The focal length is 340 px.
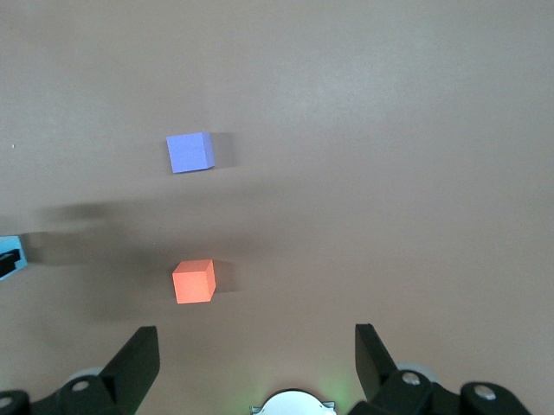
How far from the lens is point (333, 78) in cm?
58.0

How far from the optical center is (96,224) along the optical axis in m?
0.65

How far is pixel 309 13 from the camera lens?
55.7 cm

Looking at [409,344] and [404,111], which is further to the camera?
[409,344]

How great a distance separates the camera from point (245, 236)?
64.9 cm

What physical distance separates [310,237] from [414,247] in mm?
202

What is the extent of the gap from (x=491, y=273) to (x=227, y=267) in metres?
0.52

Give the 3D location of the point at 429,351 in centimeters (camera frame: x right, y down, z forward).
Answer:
(31.6, 30.0, 69.7)

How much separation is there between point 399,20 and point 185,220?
51.7 centimetres

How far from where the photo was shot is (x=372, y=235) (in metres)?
0.64

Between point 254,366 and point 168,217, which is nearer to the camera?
point 168,217

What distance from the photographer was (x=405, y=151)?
0.60 metres

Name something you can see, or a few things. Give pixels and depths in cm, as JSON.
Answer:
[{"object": "purple block", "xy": [190, 151], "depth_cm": 55.4}, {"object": "orange block", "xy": [193, 280], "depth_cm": 61.0}]

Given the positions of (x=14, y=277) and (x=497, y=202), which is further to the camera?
(x=14, y=277)

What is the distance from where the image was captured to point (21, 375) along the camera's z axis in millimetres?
733

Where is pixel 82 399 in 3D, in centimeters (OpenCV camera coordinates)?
(-5.7, 5.6, 9.6)

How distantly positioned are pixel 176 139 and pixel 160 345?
443 mm

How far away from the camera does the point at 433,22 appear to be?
0.56 metres
